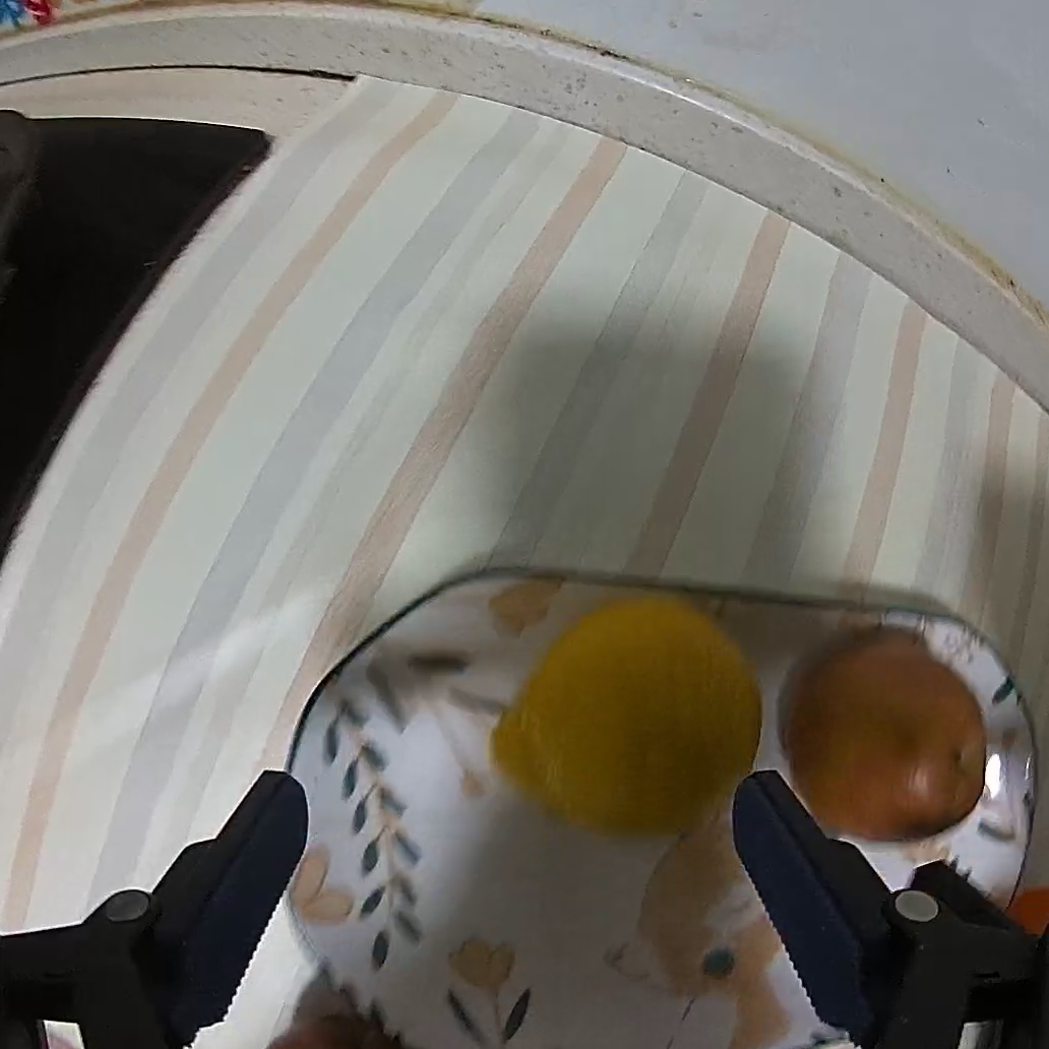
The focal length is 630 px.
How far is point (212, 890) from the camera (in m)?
0.075
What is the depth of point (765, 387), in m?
0.221
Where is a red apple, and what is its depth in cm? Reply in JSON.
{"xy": [883, 739], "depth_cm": 14.3}
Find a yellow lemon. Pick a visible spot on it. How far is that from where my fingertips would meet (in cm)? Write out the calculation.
Where the fingertips would meet: at (515, 768), depth ≈ 13.1 cm
Yellow lemon: at (630, 717), depth ≈ 13.5 cm
Forward = object depth − fingertip depth = 13.5 − 13.1 = 0.4 cm
Right of the fingertips ≈ 2.5 cm
Down from the fingertips ≈ -1.0 cm
Total distance = √(forward² + right² + down²) = √(0.4² + 2.5² + (-1.0)²) = 2.7 cm
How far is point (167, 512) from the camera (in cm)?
19.8
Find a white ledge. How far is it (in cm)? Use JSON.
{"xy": [817, 180], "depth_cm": 20.2}
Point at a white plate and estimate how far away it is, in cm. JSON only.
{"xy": [564, 931], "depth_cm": 18.5}
